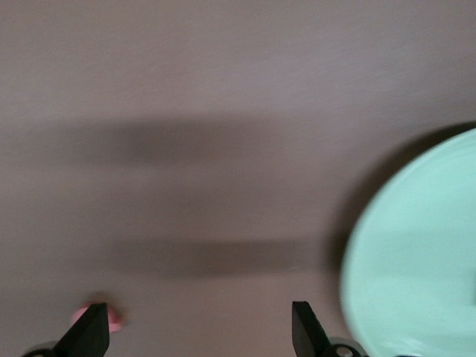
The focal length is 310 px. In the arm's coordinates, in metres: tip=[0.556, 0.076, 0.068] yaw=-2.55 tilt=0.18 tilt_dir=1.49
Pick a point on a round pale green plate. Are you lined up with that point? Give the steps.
Round pale green plate: pixel (412, 274)
Where the gripper would land: (216, 249)
Offset right in the image ≈ 0.142 m
Offset up in the image ≈ -0.013 m
Image right, in the arm's axes = (cos(yaw), sin(yaw)) = (cos(-2.55), sin(-2.55)) = (-0.830, -0.558)
Image up, in the arm's axes = (-sin(yaw), cos(yaw)) = (0.558, -0.830)
Move = offset right × image right + offset up × image up = 0.142 × (-0.830, -0.558) + (-0.013) × (0.558, -0.830) = (-0.125, -0.068) m
New position = tip + move = (0.556, 0.076) + (-0.125, -0.068) = (0.431, 0.008) m
Length of the move = √((-0.125)² + (-0.068)²) = 0.142 m
Lined up (within 0.02 m)? 0.142 ≥ 0.02, so no
